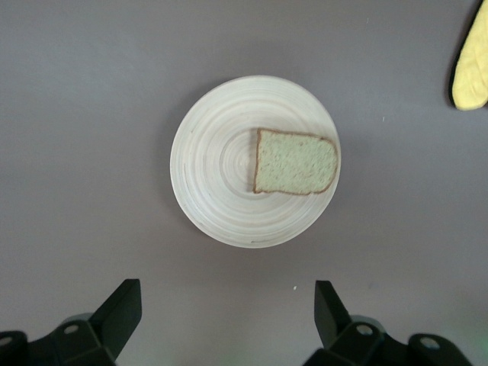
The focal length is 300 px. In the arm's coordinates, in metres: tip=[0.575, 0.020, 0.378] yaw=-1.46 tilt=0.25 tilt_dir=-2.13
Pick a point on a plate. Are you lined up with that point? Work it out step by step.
Plate: pixel (214, 175)
Spot straight below the gripper: (198, 173)
Offset right in the picture ≈ 0.027 m
Offset up in the picture ≈ -0.006 m
Picture right, in the arm's axes = (cos(yaw), sin(yaw)) = (cos(-1.46), sin(-1.46)) = (0.111, -0.994)
Picture up, in the arm's axes = (-sin(yaw), cos(yaw)) = (0.994, 0.111)
Move = offset right * picture right + offset up * picture up = 0.027 * (0.111, -0.994) + (-0.006) * (0.994, 0.111) = (-0.003, -0.028) m
Target = tip + move = (0.575, 0.020) + (-0.003, -0.028) = (0.572, -0.008) m
Distance to move = sqrt((-0.003)^2 + (-0.028)^2) = 0.028 m
Lined up (within 0.02 m)? 0.028 >= 0.02, so no
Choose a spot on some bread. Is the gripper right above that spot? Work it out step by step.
Bread: pixel (293, 162)
Spot straight below the gripper: (198, 173)
Offset right in the picture ≈ 0.164 m
Offset up in the picture ≈ 0.014 m
Picture right, in the arm's axes = (cos(yaw), sin(yaw)) = (cos(-1.46), sin(-1.46)) = (0.111, -0.994)
Picture up, in the arm's axes = (-sin(yaw), cos(yaw)) = (0.994, 0.111)
Move = offset right * picture right + offset up * picture up = 0.164 * (0.111, -0.994) + 0.014 * (0.994, 0.111) = (0.032, -0.161) m
Target = tip + move = (0.575, 0.020) + (0.032, -0.161) = (0.607, -0.141) m
Distance to move = sqrt(0.032^2 + (-0.161)^2) = 0.164 m
Lined up (within 0.02 m)? 0.164 >= 0.02, so no
